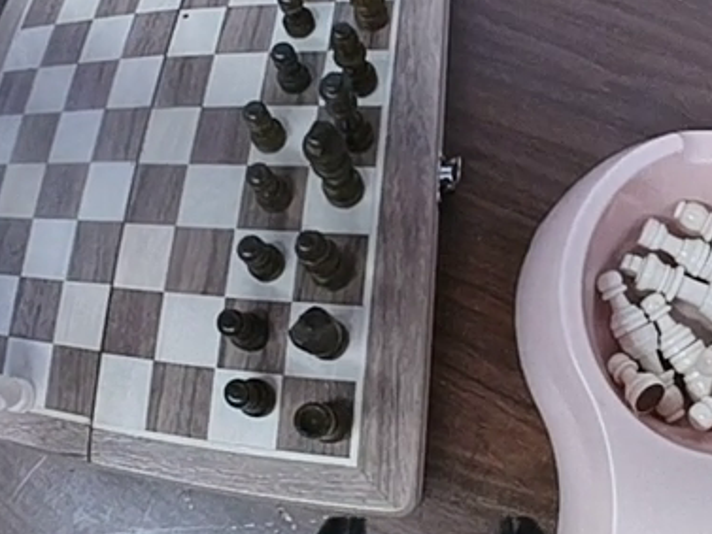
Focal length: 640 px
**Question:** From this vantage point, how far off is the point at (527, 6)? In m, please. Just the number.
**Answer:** 0.31

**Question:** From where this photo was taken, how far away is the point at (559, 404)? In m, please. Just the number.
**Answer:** 0.23

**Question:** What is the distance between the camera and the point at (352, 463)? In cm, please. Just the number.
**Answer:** 24

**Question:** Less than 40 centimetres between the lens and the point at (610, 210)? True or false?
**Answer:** True

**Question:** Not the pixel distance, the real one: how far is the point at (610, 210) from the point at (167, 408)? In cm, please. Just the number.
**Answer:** 20

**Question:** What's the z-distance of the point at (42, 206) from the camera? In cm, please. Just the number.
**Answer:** 30

